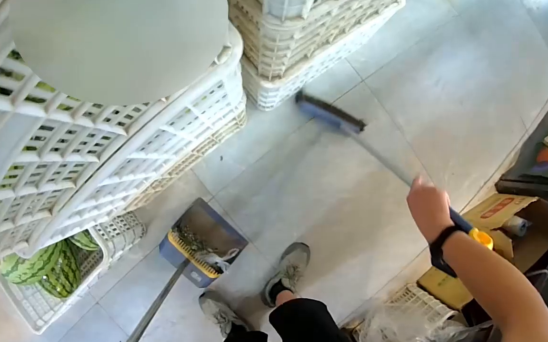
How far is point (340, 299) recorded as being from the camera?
3.747ft

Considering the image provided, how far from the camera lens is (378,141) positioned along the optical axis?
115.0cm

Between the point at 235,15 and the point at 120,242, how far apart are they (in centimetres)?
76.2

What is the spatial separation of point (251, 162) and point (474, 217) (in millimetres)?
1017

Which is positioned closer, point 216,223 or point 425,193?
point 425,193

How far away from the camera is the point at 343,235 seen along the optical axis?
3.725ft

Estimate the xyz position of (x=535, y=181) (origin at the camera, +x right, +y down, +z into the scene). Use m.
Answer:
(1.186, 0.020, 0.944)

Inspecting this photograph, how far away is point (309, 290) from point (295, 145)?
0.586 meters

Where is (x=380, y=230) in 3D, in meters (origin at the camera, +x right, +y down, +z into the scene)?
(0.448, 0.248, 1.163)

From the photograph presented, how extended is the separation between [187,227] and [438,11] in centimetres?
154.3

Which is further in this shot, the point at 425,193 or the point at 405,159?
the point at 405,159

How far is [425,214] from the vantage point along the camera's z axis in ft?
1.576

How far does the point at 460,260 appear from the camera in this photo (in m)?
0.369

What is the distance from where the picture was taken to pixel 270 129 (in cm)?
108.1

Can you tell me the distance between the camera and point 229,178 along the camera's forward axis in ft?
3.639

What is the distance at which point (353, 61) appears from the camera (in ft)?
3.783

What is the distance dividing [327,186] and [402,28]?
0.810 m

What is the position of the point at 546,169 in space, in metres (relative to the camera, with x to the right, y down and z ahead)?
(1.265, -0.040, 0.934)

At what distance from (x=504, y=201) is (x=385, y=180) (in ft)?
2.060

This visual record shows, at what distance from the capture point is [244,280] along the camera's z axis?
111.6cm
